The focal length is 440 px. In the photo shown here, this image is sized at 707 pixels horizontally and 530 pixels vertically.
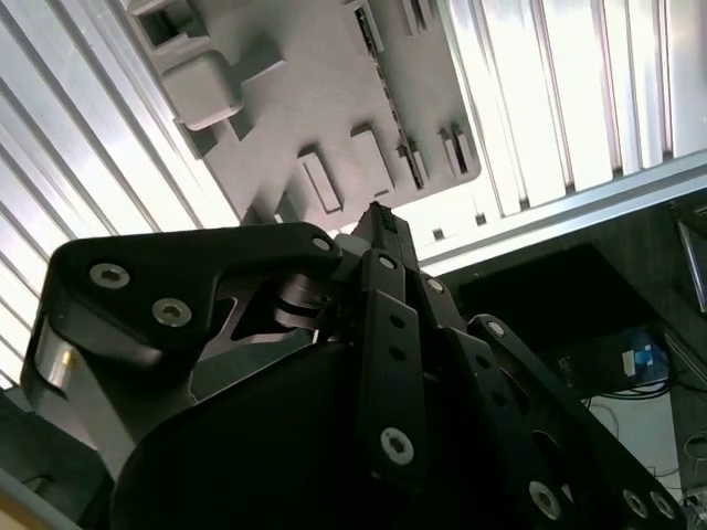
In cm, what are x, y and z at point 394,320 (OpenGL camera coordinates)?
(1.0, -1.3, -9.8)

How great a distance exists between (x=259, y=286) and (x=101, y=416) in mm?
43

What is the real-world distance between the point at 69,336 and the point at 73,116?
35.6 cm

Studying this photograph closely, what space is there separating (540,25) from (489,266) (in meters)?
1.113

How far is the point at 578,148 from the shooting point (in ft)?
1.173

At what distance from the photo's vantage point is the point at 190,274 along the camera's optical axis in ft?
0.282

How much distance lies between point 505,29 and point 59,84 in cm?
34.4

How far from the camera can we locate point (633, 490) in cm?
8.4

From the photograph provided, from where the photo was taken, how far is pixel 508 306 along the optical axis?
4.131ft

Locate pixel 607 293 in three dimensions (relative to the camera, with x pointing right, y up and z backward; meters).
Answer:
(0.669, -0.083, -1.139)

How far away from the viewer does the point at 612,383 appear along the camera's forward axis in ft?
3.709

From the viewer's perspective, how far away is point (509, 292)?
51.14 inches

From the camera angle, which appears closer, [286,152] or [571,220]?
[286,152]

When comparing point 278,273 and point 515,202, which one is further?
point 515,202

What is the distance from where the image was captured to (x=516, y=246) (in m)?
0.405

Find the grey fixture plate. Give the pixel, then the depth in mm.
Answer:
[333, 89], 332 mm

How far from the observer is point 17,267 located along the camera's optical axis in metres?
0.427

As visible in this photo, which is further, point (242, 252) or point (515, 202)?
point (515, 202)
